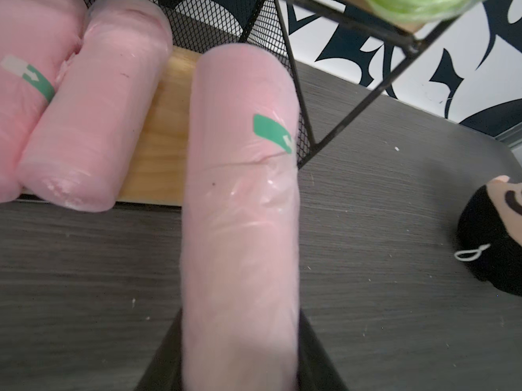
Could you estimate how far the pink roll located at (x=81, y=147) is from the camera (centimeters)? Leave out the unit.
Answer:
13.1
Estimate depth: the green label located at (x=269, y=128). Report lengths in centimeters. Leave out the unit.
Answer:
8.8
